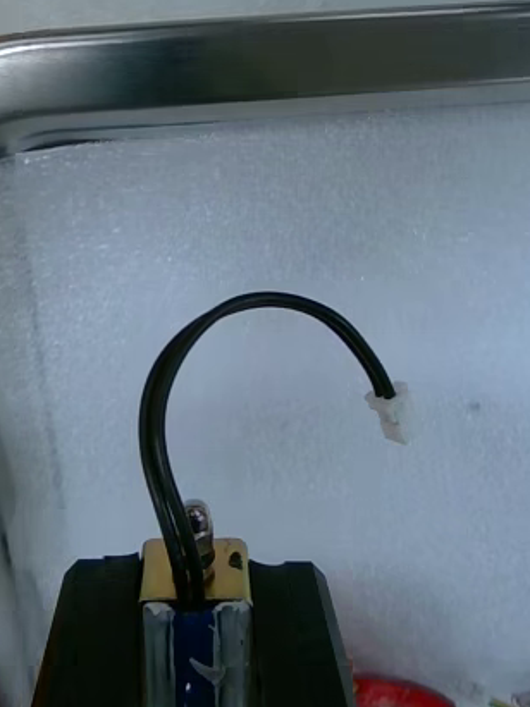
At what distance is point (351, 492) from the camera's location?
16.8 cm

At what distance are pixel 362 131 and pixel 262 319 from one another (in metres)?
0.043

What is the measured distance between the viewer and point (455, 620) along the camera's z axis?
0.193 metres

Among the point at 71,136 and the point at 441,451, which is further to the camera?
the point at 441,451

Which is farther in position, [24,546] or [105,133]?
[24,546]

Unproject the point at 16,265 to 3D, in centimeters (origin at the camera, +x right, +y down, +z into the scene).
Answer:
(-4.8, -1.7, 12.7)

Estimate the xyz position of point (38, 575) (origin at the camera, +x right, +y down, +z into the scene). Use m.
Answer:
(-0.053, 0.051, 0.160)

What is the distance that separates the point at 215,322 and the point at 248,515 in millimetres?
51

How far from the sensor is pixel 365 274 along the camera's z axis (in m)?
0.144

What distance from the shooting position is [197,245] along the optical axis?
133 mm

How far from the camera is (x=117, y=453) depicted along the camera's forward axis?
0.493 feet

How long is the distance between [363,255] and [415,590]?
93 mm

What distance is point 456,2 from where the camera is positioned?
12.6cm

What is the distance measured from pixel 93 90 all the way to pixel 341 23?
0.124 ft

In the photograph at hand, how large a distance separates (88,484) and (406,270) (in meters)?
0.084

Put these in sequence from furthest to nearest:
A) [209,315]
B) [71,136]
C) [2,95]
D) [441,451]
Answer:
[441,451] > [209,315] > [71,136] > [2,95]

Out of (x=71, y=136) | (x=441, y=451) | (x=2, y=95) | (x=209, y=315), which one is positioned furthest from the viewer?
(x=441, y=451)

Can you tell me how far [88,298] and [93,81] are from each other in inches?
1.99

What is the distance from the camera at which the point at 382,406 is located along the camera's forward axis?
0.159 metres

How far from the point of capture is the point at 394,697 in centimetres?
17.8

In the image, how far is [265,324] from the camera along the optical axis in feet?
0.472

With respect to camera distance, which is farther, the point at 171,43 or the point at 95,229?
the point at 95,229

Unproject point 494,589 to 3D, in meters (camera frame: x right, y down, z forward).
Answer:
(0.059, 0.060, 0.191)
